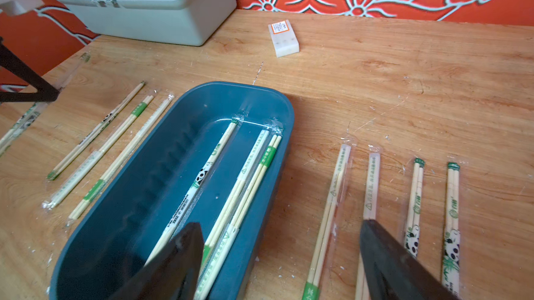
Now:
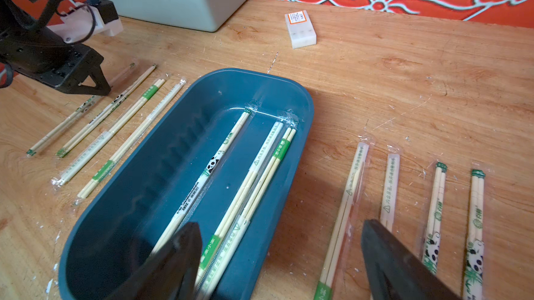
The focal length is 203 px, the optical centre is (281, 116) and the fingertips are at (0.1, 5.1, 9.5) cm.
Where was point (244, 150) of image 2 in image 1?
[232, 160]
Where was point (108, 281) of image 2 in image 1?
[101, 299]
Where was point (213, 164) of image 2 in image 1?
[202, 176]
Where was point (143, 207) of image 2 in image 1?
[134, 223]
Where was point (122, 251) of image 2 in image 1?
[113, 269]
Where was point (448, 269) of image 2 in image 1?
[428, 259]
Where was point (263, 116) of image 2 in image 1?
[250, 126]
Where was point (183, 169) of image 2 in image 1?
[173, 182]
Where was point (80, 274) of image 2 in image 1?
[72, 294]
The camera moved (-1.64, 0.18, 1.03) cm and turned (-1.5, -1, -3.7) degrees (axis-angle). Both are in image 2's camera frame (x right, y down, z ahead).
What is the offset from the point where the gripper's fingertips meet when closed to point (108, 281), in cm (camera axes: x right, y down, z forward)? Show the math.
In image 1: (101, 299)
Lens distortion: small
Corrected for the turn = (101, 299) rotated by (1.5, 1, 3.7) degrees = (100, 276)
Disparity in x = 100 - 108 = -8 px, too small to triangulate
Depth by eye ≈ 18.7 cm
Right of the camera ≈ -15.9 cm
Down from the camera ≈ 14.3 cm
Offset = (right, down, depth) - fingertips = (-15.9, 14.3, 18.7) - (0.1, 5.1, 9.5) = (-16.0, 9.2, 9.2) cm
Between the fingers? no
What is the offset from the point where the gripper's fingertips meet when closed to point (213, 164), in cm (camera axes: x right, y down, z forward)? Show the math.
In image 1: (202, 176)
Lens distortion: small
Corrected for the turn = (202, 176) rotated by (1.5, 1, 3.7) degrees = (203, 165)
Disparity in x = 203 - 213 = -10 px
Pixels from centre = 203 - 281 = -78 px
Depth = (focal length * move right - pixels from centre * move ahead) / disparity = (203 * (-1.64) - (-78) * 1.03) / (-10) = (-332.92 - (-80.34)) / (-10) = -252.58 / (-10) = 25.3 cm
Right of the camera ≈ -8.4 cm
Down from the camera ≈ 5.7 cm
Offset = (right, down, depth) - fingertips = (-8.4, 5.7, 25.3) - (0.1, 5.1, 9.5) = (-8.5, 0.6, 15.8) cm
Between the fingers? no
